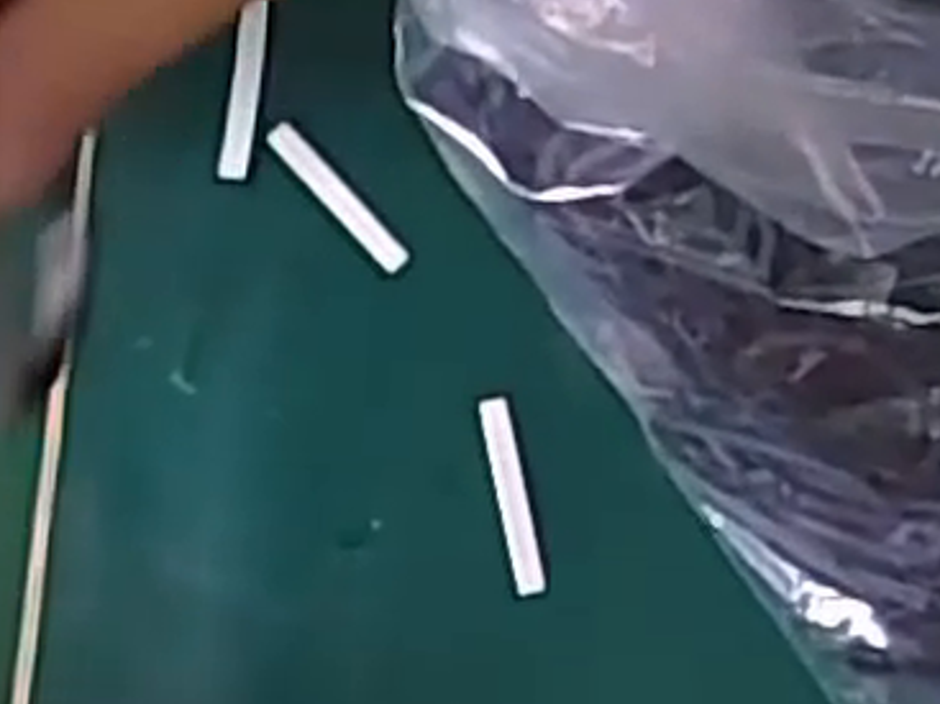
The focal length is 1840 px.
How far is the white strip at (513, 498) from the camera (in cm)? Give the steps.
Edge pixels: (489, 396), (535, 598)
Physical size ≈ 4.8 cm
Apparent size = √((535 - 489)² + (598 - 396)²) = 207 px
Depth = focal length · physical size / apparent size = 1840 · 4.8 / 207 = 42.7 cm
